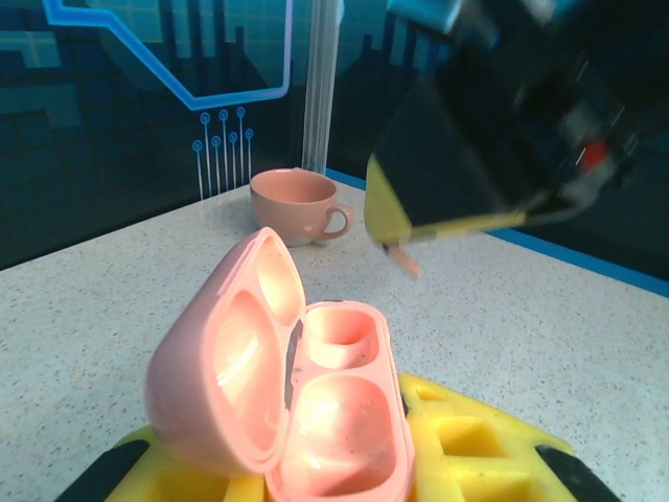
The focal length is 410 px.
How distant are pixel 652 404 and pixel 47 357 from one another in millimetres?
551

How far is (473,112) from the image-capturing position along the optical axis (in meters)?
0.14

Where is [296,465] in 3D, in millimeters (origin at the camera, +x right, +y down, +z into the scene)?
(-6, 32, 61)

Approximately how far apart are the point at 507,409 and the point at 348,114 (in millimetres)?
609

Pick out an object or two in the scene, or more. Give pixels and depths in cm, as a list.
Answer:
- open case (304, 409): 6.8 cm

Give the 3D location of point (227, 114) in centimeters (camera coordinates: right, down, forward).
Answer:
(-17.1, -21.7, 64.9)

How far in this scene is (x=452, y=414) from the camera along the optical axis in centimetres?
6.9

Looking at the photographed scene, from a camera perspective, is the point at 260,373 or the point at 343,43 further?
the point at 343,43

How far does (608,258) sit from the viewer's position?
2.037 feet

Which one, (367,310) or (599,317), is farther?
(599,317)

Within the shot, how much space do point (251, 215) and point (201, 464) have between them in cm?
58.8

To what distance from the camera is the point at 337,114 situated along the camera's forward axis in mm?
807

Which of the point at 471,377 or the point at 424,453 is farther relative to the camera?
the point at 471,377

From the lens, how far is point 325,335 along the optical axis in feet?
0.32

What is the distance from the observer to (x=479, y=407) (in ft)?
0.24

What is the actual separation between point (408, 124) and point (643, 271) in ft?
2.06

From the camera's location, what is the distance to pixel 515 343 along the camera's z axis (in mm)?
430

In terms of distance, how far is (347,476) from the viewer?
60mm
